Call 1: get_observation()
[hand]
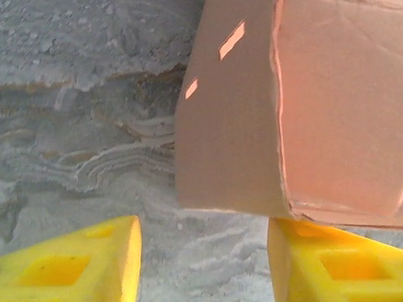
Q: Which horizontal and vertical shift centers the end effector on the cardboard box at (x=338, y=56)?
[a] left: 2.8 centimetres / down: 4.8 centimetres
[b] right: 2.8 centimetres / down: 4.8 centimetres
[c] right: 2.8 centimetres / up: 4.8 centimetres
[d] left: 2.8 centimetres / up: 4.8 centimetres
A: c
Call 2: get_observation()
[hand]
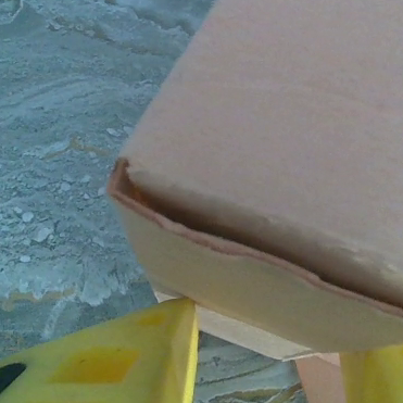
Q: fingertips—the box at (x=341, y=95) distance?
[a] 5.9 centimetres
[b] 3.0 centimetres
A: a
